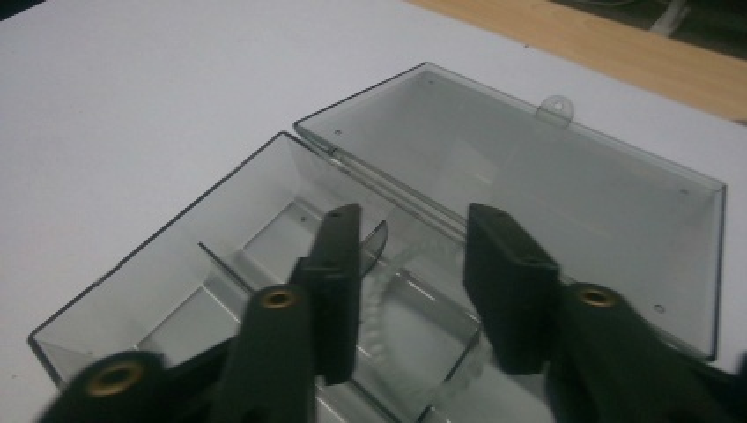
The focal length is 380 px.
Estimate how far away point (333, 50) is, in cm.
29.1
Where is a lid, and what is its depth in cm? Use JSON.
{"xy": [619, 208], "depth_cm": 19.3}
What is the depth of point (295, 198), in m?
0.207
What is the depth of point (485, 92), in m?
0.248
